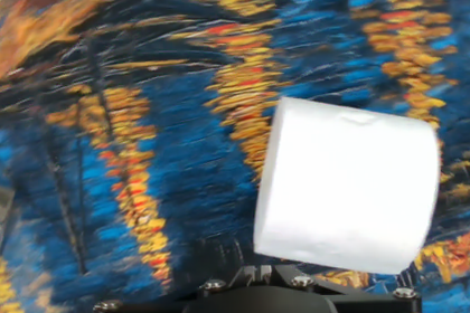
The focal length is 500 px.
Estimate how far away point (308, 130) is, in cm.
33.3
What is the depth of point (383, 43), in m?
0.423
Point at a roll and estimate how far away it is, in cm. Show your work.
Location: (350, 179)
Edges: (335, 266), (362, 111)
Size in the image = √((362 − 335)² + (266 − 111)²) = 157 px
Actual size ≈ 11.2 cm
Distance from the camera = focal length × actual size ÷ size in the image = 500 × 11.2 ÷ 157 = 35.7 cm
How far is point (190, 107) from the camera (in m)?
0.424
